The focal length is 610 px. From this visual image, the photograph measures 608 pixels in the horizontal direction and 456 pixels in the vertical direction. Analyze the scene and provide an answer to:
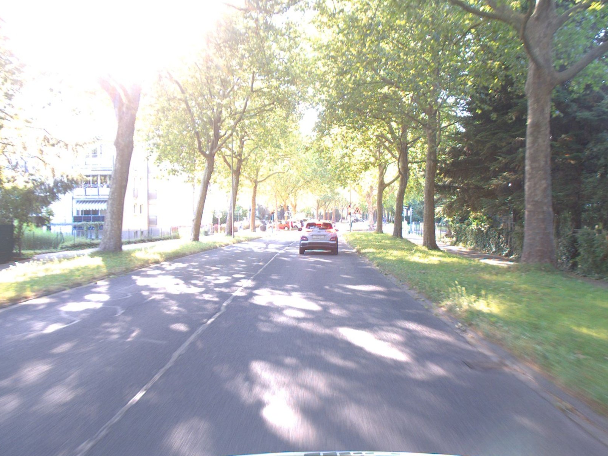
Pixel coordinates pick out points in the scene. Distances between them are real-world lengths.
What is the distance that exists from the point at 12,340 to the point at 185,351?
233cm

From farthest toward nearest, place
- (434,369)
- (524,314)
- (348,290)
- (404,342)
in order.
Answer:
(348,290) > (524,314) > (404,342) > (434,369)

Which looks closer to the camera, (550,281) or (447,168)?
(550,281)

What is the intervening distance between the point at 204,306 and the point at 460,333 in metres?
4.67

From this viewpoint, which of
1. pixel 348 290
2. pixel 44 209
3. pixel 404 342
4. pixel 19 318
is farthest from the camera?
pixel 44 209

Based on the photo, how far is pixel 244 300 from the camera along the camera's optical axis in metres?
11.6

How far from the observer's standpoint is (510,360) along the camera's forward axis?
22.4 ft

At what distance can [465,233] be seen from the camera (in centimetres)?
4563

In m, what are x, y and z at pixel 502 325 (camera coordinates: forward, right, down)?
(8.14, 2.66, 1.24)

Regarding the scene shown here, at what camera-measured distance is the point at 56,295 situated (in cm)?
1224

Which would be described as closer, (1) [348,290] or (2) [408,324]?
(2) [408,324]

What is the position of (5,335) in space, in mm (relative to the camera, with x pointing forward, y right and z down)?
(8171, -3913, 1346)

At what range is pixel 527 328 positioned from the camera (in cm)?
771

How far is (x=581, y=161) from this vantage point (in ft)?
90.5

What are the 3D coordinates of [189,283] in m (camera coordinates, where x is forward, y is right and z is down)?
(14.80, -2.74, 1.26)

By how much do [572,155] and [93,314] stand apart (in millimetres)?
19866

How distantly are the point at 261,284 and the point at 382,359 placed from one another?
775 cm

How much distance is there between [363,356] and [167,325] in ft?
10.9

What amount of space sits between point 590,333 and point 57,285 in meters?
10.7

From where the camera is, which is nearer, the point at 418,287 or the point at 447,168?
the point at 418,287

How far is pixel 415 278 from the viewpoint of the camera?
48.2 feet

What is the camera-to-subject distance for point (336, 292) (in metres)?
12.8

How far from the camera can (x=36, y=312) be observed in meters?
10.1
